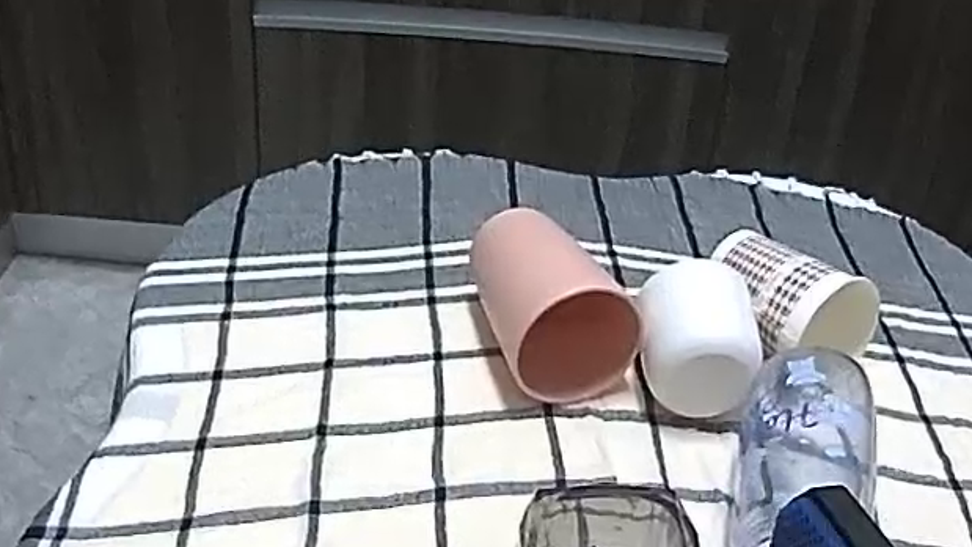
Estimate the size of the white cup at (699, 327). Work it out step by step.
Real size: about 8.7 cm
Edges: (696, 259), (705, 418)
Apparent size = sqrt((705 - 696)^2 + (418 - 259)^2) = 159 px
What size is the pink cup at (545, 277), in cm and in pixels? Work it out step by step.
Real size: about 12.0 cm
Edges: (514, 208), (599, 394)
Apparent size = sqrt((599 - 514)^2 + (394 - 208)^2) = 205 px
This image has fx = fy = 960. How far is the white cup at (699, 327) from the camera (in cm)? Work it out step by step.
Depth = focal length * real size / apparent size = 960 * 8.7 / 159 = 52.5 cm
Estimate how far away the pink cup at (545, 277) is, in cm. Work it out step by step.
Depth = focal length * real size / apparent size = 960 * 12.0 / 205 = 56.2 cm
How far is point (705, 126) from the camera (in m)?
1.20
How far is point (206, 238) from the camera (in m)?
0.65
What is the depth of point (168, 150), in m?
1.32
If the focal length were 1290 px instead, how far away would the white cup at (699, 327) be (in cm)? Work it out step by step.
Depth = focal length * real size / apparent size = 1290 * 8.7 / 159 = 70.6 cm
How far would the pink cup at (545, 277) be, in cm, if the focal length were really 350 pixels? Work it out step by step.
Depth = focal length * real size / apparent size = 350 * 12.0 / 205 = 20.5 cm
